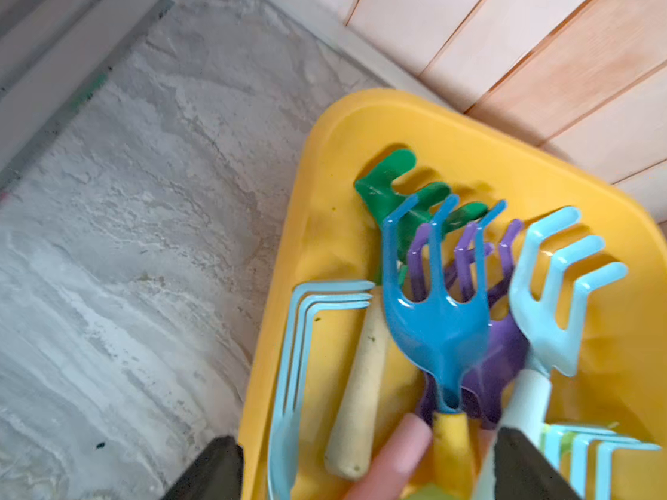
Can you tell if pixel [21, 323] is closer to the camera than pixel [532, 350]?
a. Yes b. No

a.

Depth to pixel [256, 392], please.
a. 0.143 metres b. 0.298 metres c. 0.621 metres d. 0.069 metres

a.

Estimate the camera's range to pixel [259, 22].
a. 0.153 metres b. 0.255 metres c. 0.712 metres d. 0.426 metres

b.

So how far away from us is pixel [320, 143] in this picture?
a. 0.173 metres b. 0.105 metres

a.

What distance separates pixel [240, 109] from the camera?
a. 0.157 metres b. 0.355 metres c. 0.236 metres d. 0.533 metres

c.

